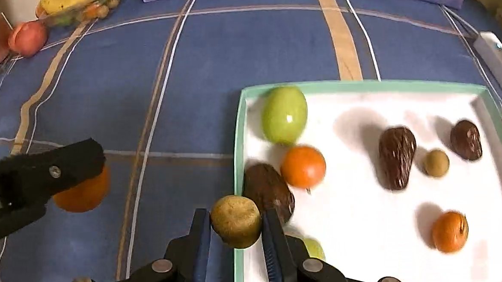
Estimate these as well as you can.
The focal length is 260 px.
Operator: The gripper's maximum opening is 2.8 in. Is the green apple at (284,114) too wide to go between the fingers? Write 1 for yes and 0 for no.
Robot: 0
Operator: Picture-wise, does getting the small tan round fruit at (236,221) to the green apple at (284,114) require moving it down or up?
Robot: up
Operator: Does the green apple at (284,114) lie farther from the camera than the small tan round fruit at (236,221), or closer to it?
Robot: farther
